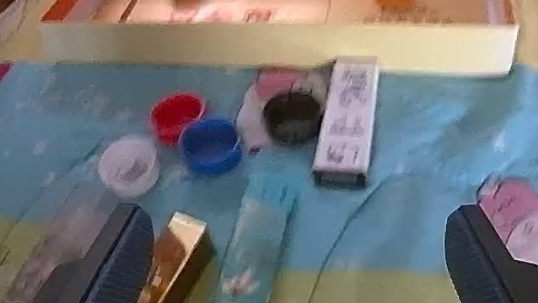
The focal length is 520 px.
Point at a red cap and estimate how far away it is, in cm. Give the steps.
Pixel: (175, 115)
Edges: (155, 135), (195, 93)
Size in the image = sqrt((195 - 155)**2 + (135 - 93)**2) = 58 px
True size ~ 3.1 cm
Depth = focal length * true size / size in the image = 520 * 3.1 / 58 = 27.8 cm
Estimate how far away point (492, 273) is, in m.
0.086
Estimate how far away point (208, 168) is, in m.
0.243
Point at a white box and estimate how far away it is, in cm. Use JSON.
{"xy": [349, 121], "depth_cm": 25.0}
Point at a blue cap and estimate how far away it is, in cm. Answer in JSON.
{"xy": [210, 144], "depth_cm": 25.7}
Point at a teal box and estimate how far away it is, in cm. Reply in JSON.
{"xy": [253, 270], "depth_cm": 19.6}
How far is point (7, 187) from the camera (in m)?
0.250
